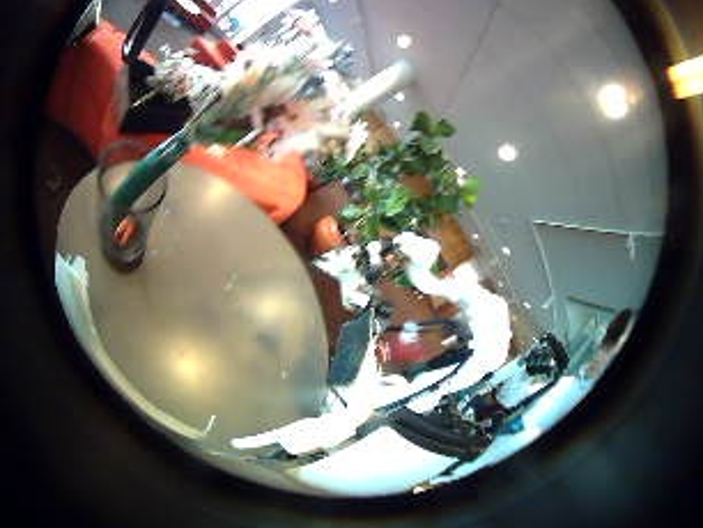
How far off is the surface at (x=394, y=79) from whoever took this picture in meters? -> 1.96
Estimate how far from the lens the surface at (x=281, y=317) is. (Unit: meters) -> 0.60
Order the surface at (x=251, y=193) and the surface at (x=375, y=30) by distance to the camera: which is closest? -> surface at (x=251, y=193)
Compute the depth of the surface at (x=439, y=79) in camera coordinates. (Unit: meters) -> 1.45
how far away is the surface at (x=391, y=35) from the camera in this shot
(Unit: meters) -> 1.20
What's the distance from my viewpoint to the surface at (x=437, y=92) in meters? -> 1.78
